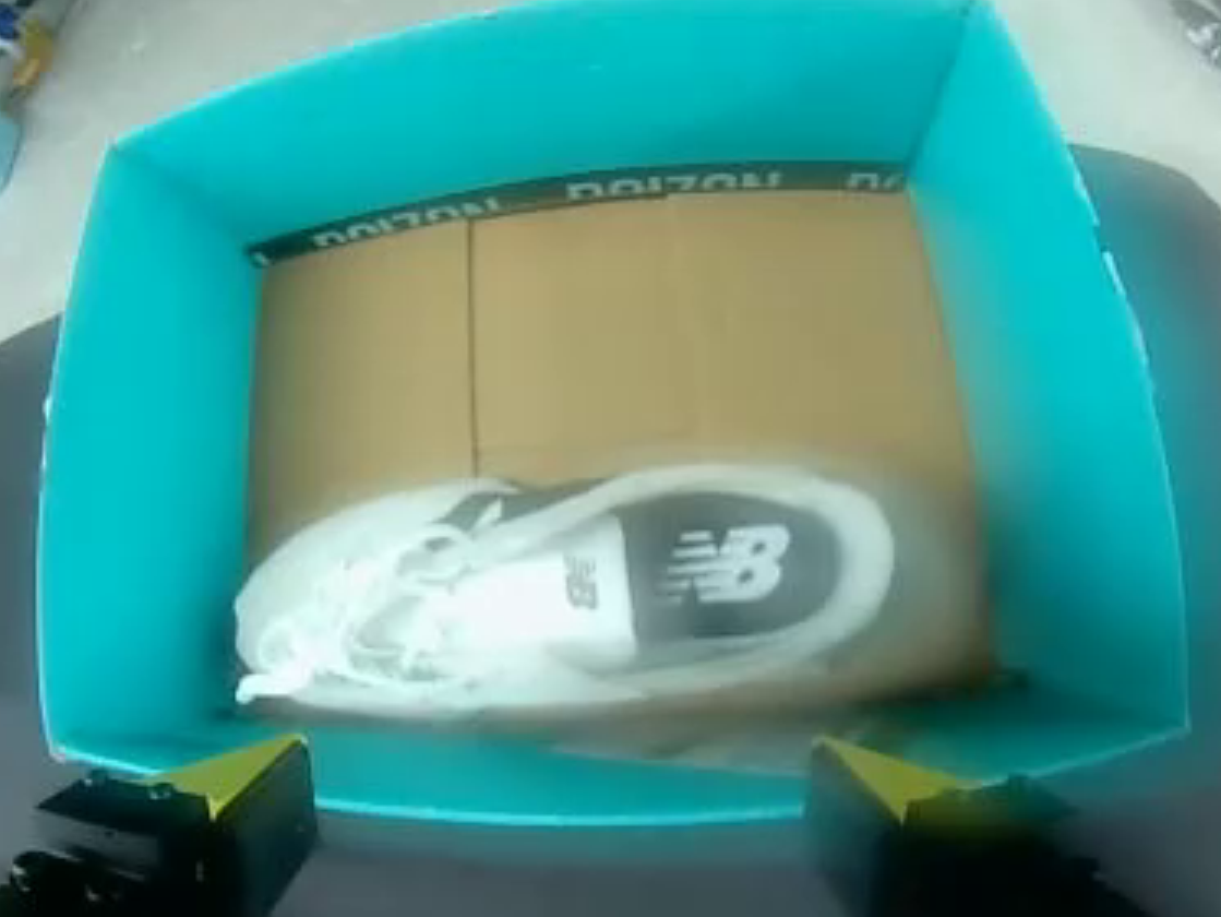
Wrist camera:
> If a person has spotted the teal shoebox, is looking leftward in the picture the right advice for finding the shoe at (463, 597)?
yes
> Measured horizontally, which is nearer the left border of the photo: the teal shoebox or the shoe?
the shoe
